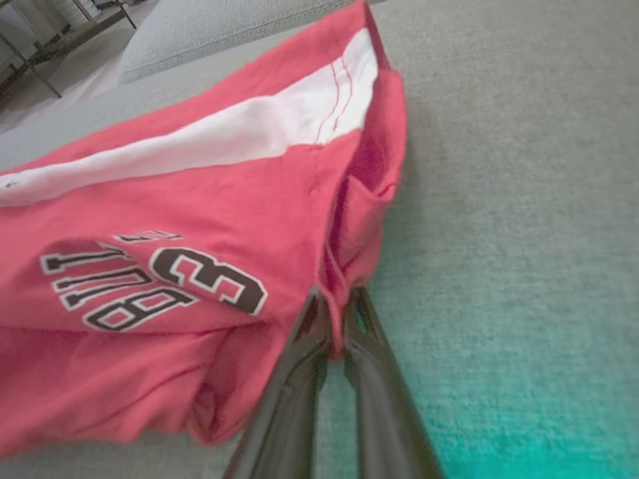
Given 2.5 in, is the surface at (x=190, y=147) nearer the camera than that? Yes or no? no
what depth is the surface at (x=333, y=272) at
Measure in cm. around 9.1 cm
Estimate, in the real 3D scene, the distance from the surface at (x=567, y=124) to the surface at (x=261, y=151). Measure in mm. around 114 mm
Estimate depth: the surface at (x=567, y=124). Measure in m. around 0.117 m
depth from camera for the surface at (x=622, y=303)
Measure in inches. around 3.1 in
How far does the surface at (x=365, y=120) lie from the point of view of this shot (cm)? around 10.2 cm
